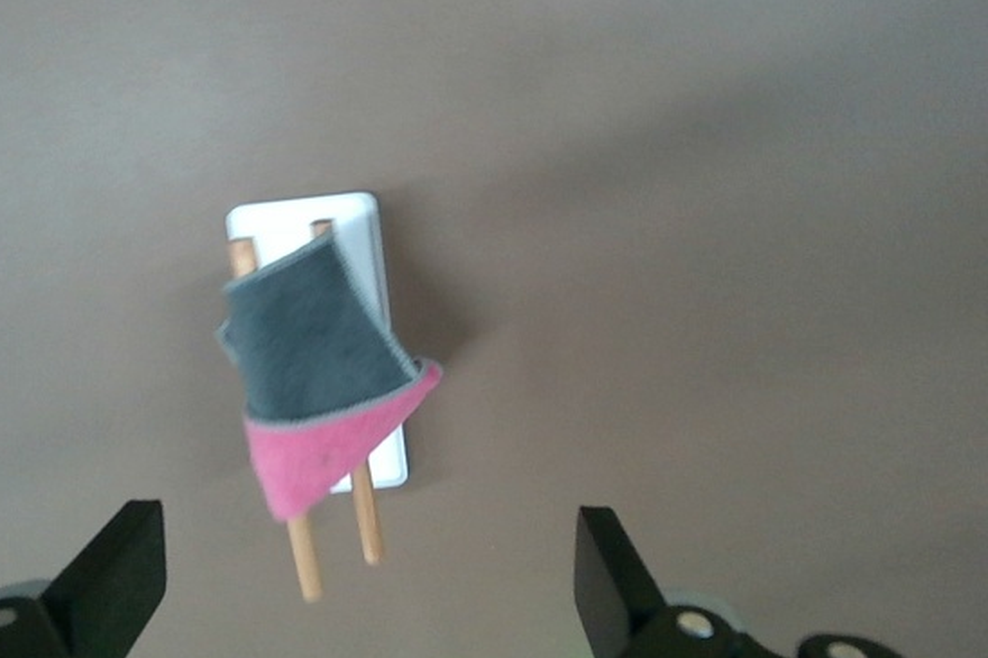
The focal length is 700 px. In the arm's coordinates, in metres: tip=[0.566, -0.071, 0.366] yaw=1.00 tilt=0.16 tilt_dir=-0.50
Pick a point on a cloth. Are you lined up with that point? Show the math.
Cloth: at (309, 365)
Spot straight below the gripper: (396, 245)
Offset right in the picture ≈ -0.051 m
Offset up in the picture ≈ -0.047 m
Picture right, in the arm's axes = (cos(yaw), sin(yaw)) = (cos(1.00), sin(1.00)) = (0.540, 0.841)
Picture up, in the arm's axes = (-sin(yaw), cos(yaw)) = (-0.841, 0.540)
Move = offset right × picture right + offset up × picture up = -0.051 × (0.540, 0.841) + (-0.047) × (-0.841, 0.540) = (0.012, -0.068) m
Target = tip + move = (0.566, -0.071) + (0.012, -0.068) = (0.578, -0.139) m
Length of the move = √(0.012² + (-0.068)²) = 0.069 m
Lined up (within 0.02 m)? 0.069 ≥ 0.02, so no
